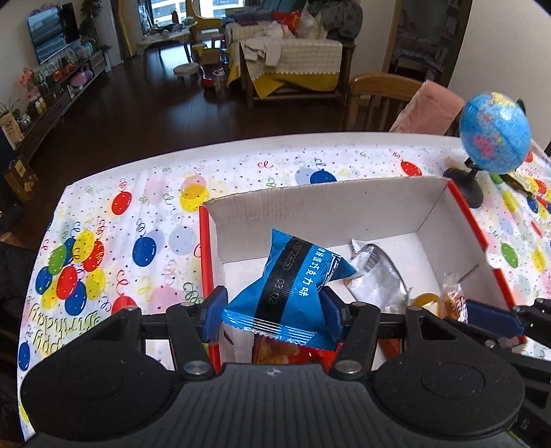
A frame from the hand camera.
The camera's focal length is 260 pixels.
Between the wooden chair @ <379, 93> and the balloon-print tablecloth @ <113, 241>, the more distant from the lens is the wooden chair.
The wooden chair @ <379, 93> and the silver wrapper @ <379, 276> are 65.0 cm apart.
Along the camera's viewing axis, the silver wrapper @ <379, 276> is 27.1 cm out.
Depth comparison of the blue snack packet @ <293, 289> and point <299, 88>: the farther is point <299, 88>.
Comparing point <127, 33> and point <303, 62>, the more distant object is point <127, 33>.
